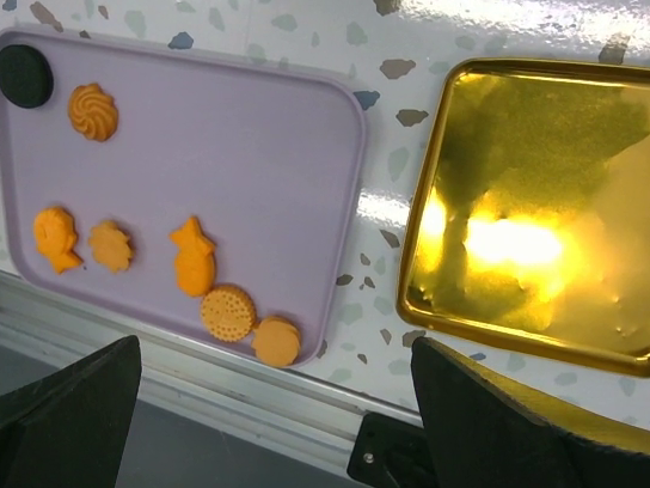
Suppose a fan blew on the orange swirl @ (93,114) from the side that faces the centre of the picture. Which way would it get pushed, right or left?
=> Left
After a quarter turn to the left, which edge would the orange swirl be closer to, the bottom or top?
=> Bottom
